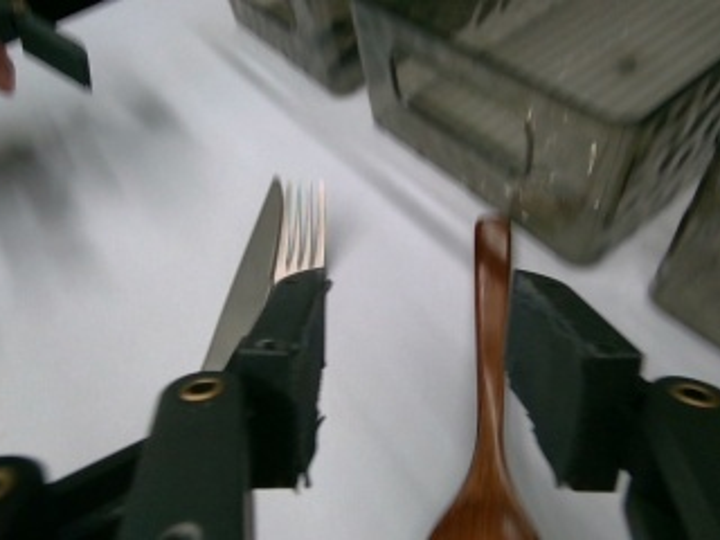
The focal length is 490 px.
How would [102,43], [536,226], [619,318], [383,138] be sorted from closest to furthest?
1. [619,318]
2. [536,226]
3. [383,138]
4. [102,43]

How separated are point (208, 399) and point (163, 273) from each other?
0.654ft

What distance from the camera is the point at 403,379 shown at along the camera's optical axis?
0.622 feet

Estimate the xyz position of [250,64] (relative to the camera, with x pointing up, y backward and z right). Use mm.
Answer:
(147, -349, -77)

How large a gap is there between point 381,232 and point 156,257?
0.388 ft

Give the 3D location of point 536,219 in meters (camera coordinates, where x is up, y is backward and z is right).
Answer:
(0.021, -0.204, 0.074)

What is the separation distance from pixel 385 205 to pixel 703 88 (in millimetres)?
135

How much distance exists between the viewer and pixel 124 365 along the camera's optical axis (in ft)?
0.718

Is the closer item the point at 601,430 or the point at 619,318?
the point at 601,430

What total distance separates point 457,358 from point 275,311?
12.2 cm

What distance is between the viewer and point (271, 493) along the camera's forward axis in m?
0.174

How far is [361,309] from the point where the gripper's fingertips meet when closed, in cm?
10.0

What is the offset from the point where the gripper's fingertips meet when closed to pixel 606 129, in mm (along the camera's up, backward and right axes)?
(50, -35, 65)

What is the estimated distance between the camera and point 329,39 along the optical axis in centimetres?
27.4

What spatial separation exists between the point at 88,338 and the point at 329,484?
0.139m

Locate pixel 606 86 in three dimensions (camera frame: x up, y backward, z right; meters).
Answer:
(0.101, -0.264, 0.135)

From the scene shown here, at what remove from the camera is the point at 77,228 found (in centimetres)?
28.1

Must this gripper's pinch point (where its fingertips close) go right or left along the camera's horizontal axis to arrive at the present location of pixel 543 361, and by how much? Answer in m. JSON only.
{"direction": "right", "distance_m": 0.020}

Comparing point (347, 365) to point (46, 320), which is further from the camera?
point (46, 320)

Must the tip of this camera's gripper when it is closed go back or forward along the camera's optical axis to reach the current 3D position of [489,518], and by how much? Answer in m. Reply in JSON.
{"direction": "forward", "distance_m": 0.031}

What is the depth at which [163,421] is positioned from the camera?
0.061 m

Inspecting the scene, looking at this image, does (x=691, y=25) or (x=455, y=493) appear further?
(x=691, y=25)

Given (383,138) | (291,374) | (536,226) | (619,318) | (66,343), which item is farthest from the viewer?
(383,138)

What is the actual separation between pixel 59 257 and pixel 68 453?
0.118m

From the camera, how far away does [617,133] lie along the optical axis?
0.479ft

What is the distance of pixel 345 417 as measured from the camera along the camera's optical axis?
0.185 m

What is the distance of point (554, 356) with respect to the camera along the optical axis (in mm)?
79
